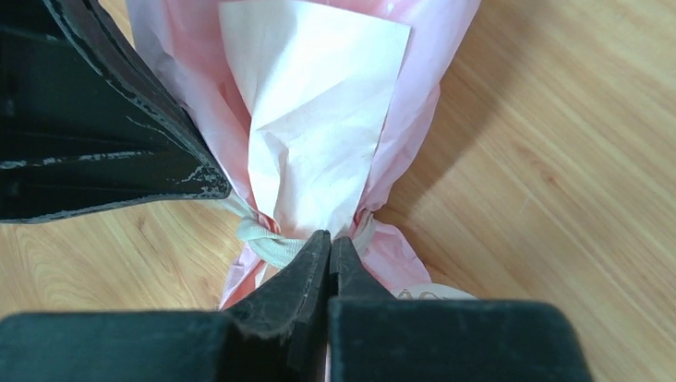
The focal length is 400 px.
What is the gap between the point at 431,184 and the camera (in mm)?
187

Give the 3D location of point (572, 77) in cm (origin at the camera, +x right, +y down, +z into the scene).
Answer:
(10.2, -4.9, 16.8)

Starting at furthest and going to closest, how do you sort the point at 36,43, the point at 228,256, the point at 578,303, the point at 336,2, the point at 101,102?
the point at 228,256
the point at 578,303
the point at 336,2
the point at 101,102
the point at 36,43

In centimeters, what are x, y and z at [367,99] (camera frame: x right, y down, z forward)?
(1.0, -3.1, 13.5)

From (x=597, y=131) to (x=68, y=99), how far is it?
19.5 cm

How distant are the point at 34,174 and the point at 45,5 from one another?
5.7 cm

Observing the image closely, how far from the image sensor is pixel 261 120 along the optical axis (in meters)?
0.144

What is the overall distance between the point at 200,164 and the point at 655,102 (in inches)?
7.24

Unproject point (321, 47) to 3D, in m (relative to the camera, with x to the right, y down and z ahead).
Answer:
(-0.005, -0.048, 0.132)

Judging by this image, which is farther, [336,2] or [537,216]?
[537,216]

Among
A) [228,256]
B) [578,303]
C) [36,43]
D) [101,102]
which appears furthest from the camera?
[228,256]

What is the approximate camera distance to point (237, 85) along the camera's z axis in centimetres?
15.5

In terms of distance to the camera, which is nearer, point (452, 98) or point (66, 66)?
point (66, 66)

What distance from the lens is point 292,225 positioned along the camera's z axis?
154 millimetres

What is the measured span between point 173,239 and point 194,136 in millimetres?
114

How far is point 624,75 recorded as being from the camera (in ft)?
0.529

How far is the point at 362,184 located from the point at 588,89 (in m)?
0.109

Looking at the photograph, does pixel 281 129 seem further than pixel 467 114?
No

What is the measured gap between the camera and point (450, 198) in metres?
0.184

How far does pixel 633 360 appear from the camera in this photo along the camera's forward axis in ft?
0.514

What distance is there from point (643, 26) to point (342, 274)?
0.166 meters

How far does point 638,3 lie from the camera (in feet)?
0.527

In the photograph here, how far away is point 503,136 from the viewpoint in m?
0.177
